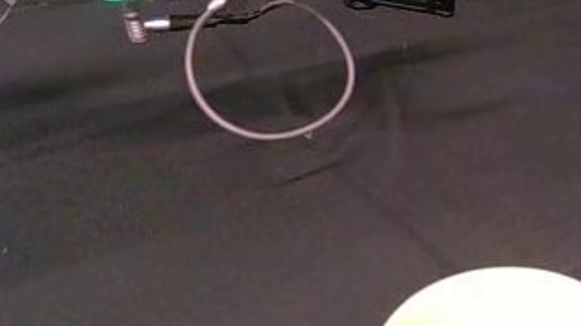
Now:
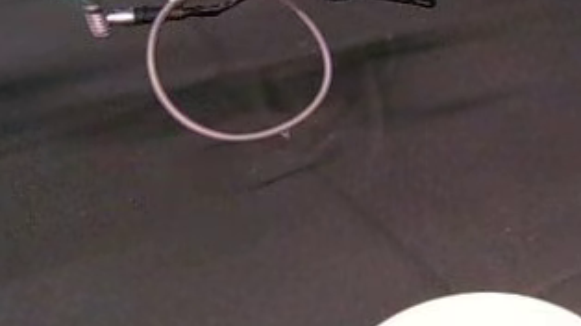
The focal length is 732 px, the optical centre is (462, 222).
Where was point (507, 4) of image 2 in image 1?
[516, 15]
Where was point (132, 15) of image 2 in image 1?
[167, 22]
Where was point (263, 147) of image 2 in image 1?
[288, 147]
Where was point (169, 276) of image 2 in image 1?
[204, 265]
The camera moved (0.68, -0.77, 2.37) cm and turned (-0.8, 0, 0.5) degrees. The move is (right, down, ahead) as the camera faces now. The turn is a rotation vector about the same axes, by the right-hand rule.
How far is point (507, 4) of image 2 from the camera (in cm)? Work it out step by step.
Same point in image 1: (516, 15)
Lens distortion: small
Without the rotation = (516, 15) rotated by (0.8, 0, -0.5) degrees = (514, 3)
Disparity in x = 514 - 507 = 7 px, too small to triangulate
Depth ≈ 55.1 cm
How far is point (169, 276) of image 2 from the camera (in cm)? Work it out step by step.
Same point in image 1: (204, 265)
Lens distortion: small
Without the rotation = (204, 265) rotated by (0.8, 0, -0.5) degrees = (205, 257)
Disparity in x = 205 - 169 = 36 px
Pixels from centre = 205 - 462 = -257 px
Depth = (focal length × move right - pixels from centre × move ahead) / disparity = (732 × 0.68 - (-257) × 2.37) / 36 = (497.76 - (-609.09)) / 36 = 1106.85 / 36 = 30.7 cm
